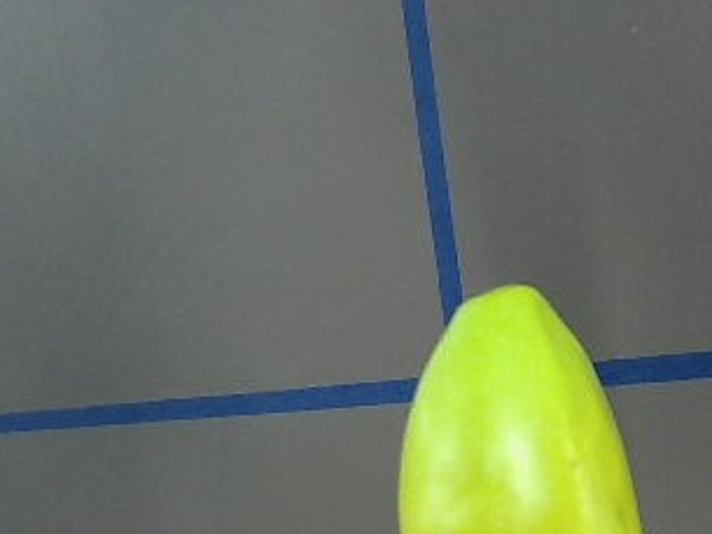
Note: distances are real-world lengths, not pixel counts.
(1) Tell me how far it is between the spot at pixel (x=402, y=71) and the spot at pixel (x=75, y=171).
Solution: 18.4 cm
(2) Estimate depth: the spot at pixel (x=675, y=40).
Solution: 39.1 cm
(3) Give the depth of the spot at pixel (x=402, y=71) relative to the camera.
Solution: 45.0 cm
